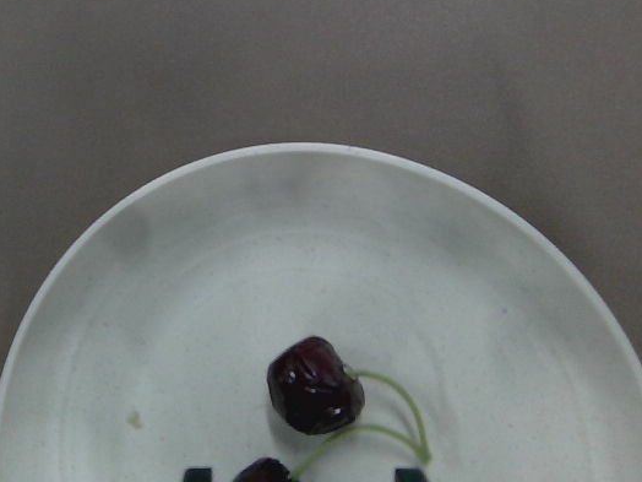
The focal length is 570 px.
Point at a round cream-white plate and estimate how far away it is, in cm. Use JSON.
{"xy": [168, 263], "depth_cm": 19.9}
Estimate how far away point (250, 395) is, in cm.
19.5
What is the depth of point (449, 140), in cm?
19.5
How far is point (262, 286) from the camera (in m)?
0.20
